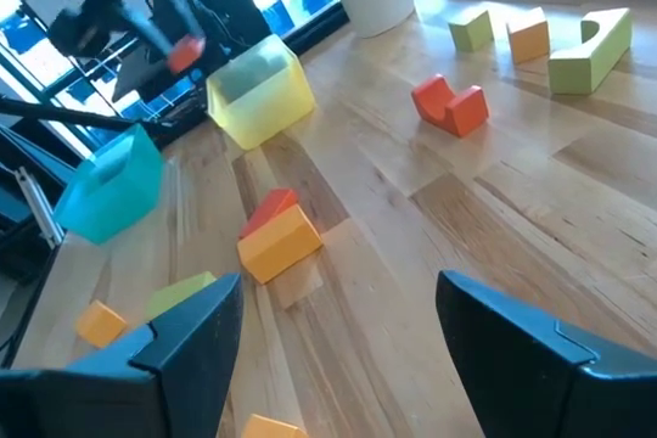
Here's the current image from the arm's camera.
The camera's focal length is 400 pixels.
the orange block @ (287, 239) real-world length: 6.1 cm.
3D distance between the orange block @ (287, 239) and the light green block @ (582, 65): 24.5 cm.
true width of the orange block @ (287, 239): 3.9 cm.
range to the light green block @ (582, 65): 27.5 cm.
